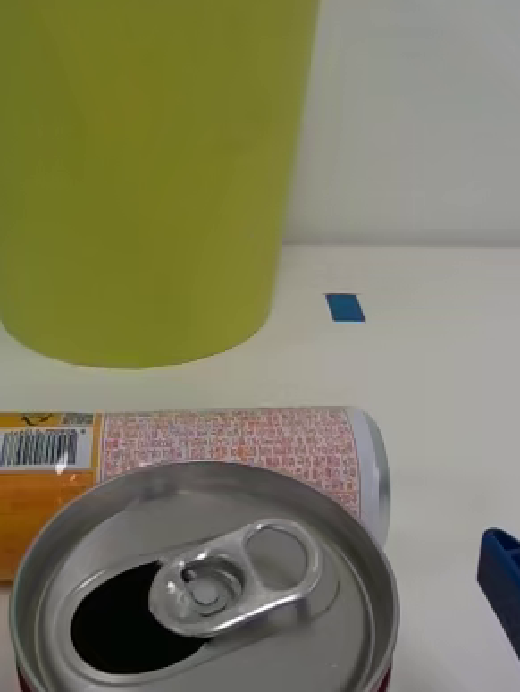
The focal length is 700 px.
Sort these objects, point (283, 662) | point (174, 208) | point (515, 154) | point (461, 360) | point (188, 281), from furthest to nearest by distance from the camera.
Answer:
1. point (515, 154)
2. point (461, 360)
3. point (188, 281)
4. point (174, 208)
5. point (283, 662)

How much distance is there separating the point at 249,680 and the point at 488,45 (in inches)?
17.93

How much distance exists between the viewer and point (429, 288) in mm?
445

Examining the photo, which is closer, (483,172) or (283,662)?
(283,662)

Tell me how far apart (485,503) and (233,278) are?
0.154m

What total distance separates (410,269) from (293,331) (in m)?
0.124

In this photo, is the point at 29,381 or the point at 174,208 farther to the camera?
the point at 29,381

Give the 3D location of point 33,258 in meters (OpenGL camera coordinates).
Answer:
(-0.106, 0.041, -0.322)

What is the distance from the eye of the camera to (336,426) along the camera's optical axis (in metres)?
0.221

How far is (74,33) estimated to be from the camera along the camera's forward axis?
0.851 feet

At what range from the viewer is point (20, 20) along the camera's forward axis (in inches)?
10.18

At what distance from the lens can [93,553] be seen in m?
0.103

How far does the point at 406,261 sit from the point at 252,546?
0.401 metres

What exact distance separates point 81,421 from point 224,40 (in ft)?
0.527

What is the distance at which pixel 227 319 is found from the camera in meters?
0.355

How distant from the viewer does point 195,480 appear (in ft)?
0.386

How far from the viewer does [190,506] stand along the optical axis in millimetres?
112

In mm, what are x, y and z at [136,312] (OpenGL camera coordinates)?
(-58, 16, -330)

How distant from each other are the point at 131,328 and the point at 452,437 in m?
0.155

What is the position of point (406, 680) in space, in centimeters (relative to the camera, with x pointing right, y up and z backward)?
(4.2, -9.6, -20.2)

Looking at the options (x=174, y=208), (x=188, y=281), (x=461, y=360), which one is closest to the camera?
(x=174, y=208)

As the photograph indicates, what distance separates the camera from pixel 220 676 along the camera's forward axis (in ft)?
0.280

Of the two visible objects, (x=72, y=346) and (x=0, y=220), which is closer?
(x=0, y=220)
